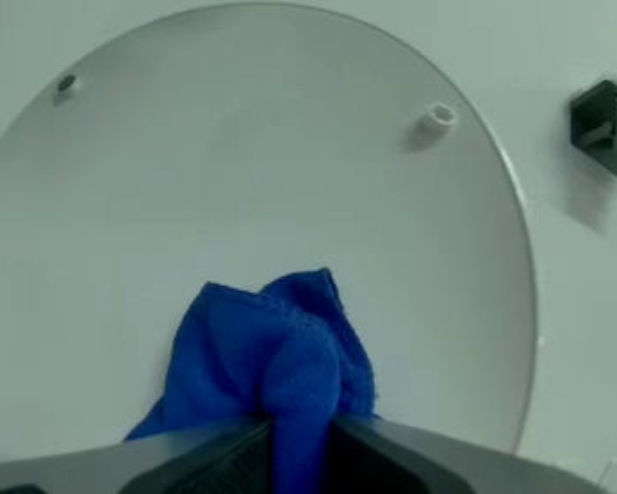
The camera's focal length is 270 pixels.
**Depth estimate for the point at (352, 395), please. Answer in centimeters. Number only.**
10.3

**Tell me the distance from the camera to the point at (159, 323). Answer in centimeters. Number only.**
14.3

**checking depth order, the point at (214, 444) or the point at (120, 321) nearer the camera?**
point at (214, 444)

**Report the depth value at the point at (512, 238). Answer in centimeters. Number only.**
37.5

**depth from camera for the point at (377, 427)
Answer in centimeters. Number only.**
8.2

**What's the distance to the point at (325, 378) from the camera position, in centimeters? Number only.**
9.8

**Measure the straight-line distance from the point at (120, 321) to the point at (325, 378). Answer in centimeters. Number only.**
13.1

